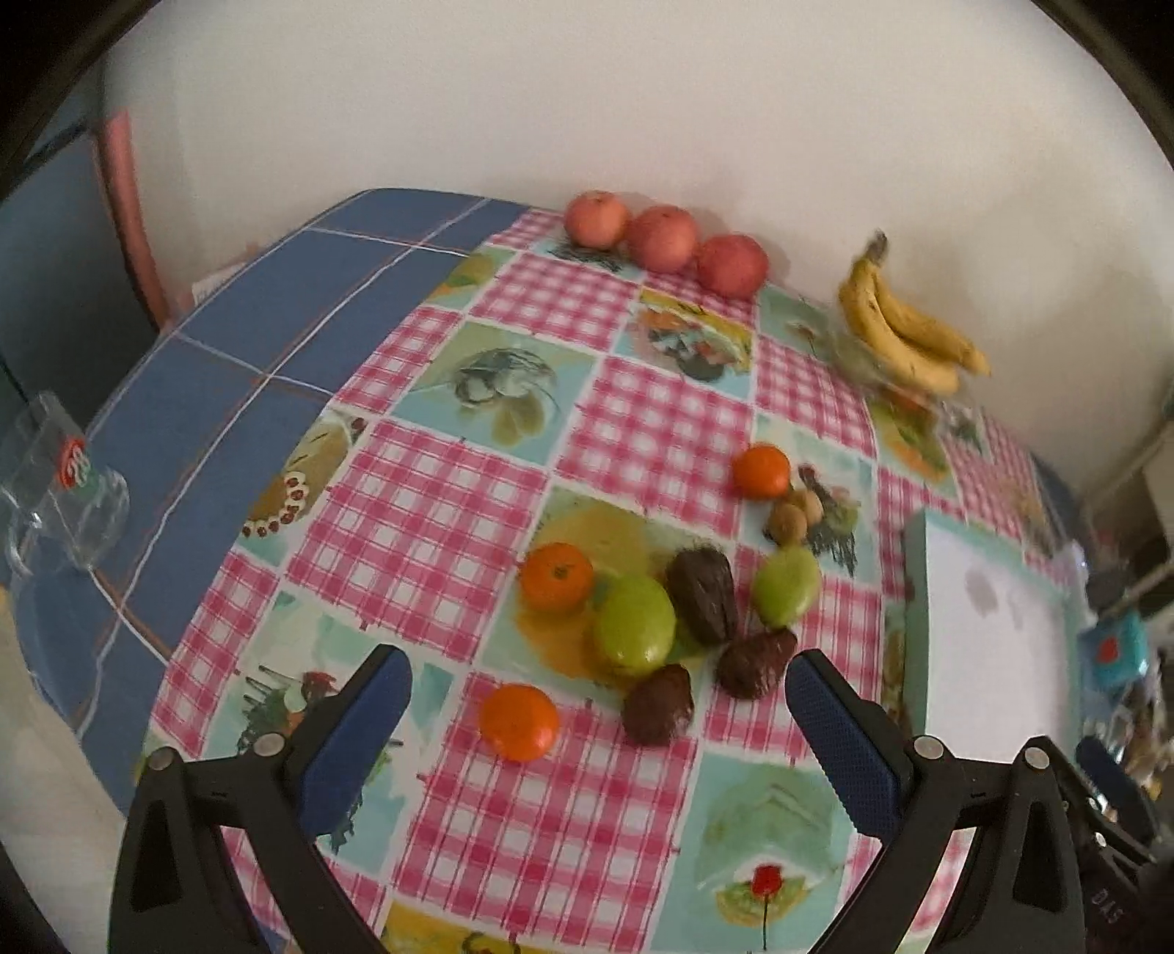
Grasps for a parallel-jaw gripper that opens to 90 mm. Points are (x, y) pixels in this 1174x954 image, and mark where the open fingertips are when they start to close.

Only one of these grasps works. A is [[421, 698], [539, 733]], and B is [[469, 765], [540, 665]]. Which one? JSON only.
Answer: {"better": "B", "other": "finger_hits_object"}

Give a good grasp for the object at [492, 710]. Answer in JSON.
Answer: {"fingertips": [[457, 710], [579, 735]]}

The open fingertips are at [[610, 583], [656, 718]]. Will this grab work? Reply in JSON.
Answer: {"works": false, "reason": "finger_hits_object"}

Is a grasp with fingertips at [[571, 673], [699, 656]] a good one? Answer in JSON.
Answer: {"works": true}

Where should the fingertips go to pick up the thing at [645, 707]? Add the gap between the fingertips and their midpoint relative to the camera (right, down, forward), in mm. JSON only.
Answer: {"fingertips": [[579, 682], [690, 647]], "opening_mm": 62, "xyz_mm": [22, 74, 216]}

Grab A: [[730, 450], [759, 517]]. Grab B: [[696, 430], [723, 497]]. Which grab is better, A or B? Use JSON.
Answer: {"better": "A", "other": "misses"}

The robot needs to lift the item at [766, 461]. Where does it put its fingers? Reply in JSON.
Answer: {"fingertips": [[703, 473], [799, 480]]}

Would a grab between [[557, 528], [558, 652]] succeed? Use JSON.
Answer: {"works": true}

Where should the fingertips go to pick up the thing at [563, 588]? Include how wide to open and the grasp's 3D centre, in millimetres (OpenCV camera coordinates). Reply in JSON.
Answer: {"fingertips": [[557, 528], [557, 652]], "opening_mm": 69, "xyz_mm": [-19, 36, 231]}

